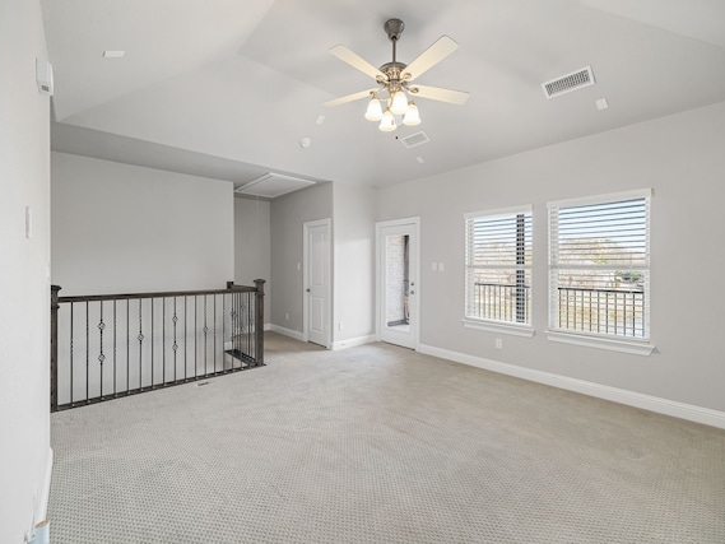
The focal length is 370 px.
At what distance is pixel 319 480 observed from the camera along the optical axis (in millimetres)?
2377

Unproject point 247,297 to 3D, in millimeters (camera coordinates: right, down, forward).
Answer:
(-1756, 392, 5784)

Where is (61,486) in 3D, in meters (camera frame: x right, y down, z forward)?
(-1.84, 1.31, 2.35)

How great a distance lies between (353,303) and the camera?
6131mm

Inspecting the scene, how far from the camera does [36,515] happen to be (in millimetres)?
1861

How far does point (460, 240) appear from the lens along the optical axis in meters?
5.08

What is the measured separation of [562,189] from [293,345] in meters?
4.54

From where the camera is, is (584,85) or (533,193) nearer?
(584,85)

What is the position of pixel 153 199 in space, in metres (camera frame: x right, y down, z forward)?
(-2.90, -1.01, 5.28)

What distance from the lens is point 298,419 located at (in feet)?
10.8

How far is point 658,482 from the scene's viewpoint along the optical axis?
7.59ft

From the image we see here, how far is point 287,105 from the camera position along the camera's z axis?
13.9 ft

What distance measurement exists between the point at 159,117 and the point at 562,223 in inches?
174

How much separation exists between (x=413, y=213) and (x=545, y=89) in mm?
2635

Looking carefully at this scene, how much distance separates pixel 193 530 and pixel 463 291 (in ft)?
13.1

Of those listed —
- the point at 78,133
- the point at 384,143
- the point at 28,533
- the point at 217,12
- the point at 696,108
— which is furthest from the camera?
the point at 384,143

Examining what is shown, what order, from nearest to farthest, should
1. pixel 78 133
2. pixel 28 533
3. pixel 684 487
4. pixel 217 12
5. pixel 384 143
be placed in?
pixel 28 533 < pixel 684 487 < pixel 217 12 < pixel 78 133 < pixel 384 143

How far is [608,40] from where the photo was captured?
282 centimetres

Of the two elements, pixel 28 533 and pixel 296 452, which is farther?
pixel 296 452

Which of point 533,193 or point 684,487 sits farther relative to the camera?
point 533,193

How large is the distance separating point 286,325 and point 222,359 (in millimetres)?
1576

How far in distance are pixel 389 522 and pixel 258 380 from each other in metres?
2.75

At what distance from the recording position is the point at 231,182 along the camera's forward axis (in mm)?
5960
